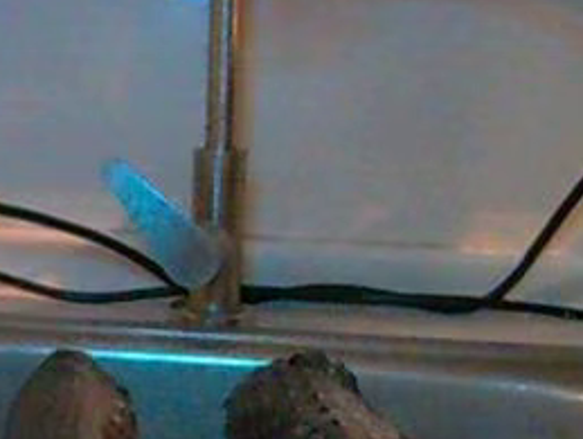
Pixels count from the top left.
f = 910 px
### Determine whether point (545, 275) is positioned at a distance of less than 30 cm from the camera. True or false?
False

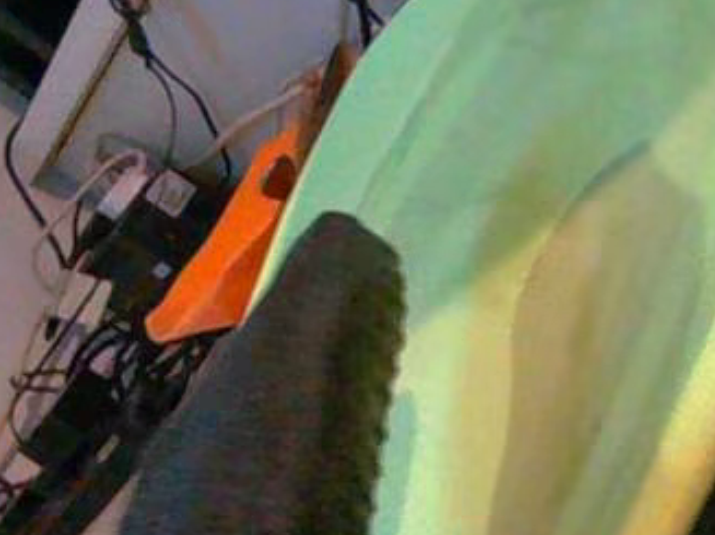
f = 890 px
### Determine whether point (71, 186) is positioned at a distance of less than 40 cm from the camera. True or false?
False

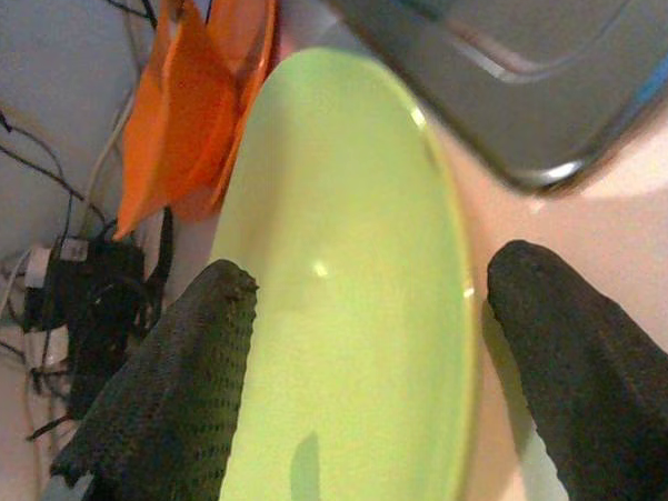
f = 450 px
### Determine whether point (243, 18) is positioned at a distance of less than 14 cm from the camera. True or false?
False

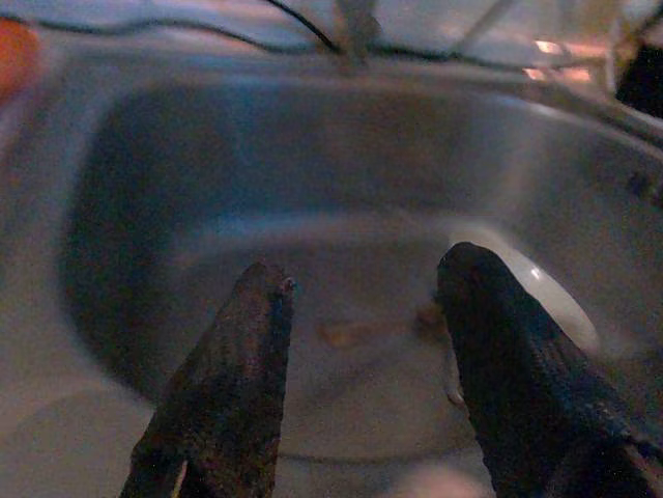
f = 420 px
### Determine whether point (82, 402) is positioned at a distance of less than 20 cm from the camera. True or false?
True

